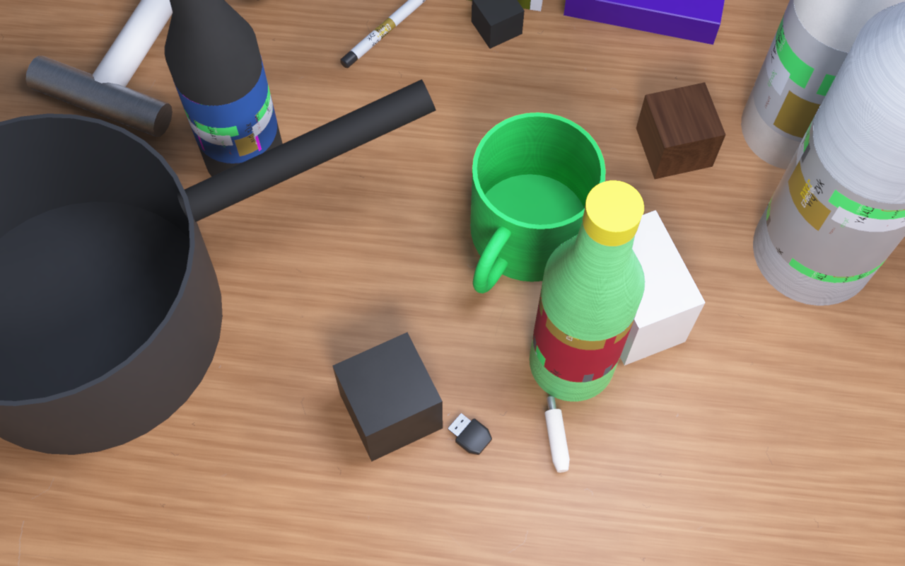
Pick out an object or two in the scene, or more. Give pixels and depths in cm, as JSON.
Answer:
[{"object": "plug", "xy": [556, 436], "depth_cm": 78.5}]

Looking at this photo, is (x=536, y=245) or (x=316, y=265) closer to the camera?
(x=536, y=245)

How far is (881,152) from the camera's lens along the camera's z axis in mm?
655

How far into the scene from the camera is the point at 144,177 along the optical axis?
2.655ft

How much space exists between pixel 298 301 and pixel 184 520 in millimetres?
171

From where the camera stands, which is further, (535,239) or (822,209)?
(535,239)

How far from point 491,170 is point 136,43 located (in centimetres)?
29.5

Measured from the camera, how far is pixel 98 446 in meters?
0.783

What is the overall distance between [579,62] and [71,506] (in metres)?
0.498

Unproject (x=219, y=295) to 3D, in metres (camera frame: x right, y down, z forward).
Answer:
(-0.164, 0.009, 0.828)

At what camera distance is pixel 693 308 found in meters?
0.762

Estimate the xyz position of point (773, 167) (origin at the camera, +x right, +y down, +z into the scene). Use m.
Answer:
(0.242, -0.087, 0.883)

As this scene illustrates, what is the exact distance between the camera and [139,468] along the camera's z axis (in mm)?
788

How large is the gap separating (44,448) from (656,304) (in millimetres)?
415

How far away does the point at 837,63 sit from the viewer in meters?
0.757

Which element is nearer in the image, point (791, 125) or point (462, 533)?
point (462, 533)

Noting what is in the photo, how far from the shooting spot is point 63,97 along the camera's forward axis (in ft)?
2.915

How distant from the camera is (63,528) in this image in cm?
77.1
